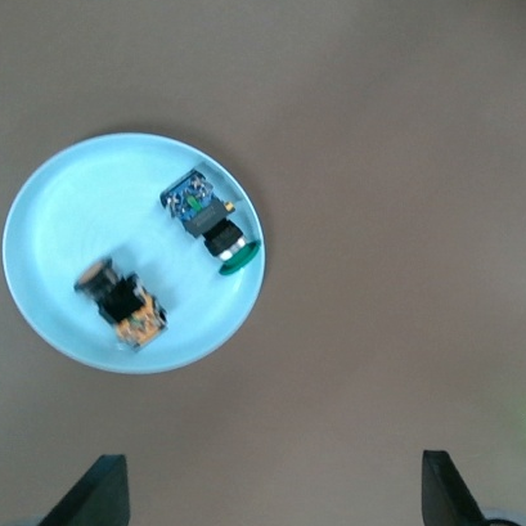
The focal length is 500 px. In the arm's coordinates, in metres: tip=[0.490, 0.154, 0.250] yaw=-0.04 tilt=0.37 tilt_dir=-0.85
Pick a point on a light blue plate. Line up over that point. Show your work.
Light blue plate: at (89, 205)
Going straight down, the gripper lands at: (215, 255)
Error right in the picture ~ -0.087 m
Error up in the picture ~ 0.041 m
Picture right, in the arm's axes = (cos(yaw), sin(yaw)) = (cos(-0.04), sin(-0.04)) = (0.999, -0.040)
Picture up, in the arm's axes = (-sin(yaw), cos(yaw)) = (0.040, 0.999)
Move = error right * picture right + error up * picture up = -0.087 * (0.999, -0.040) + 0.041 * (0.040, 0.999) = (-0.085, 0.044) m
New position = tip + move = (0.490, 0.154) + (-0.085, 0.044) = (0.405, 0.198) m
Distance to move = sqrt((-0.085)**2 + 0.044**2) = 0.096 m
Already lined up (within 0.02 m)? 0.096 >= 0.02, so no
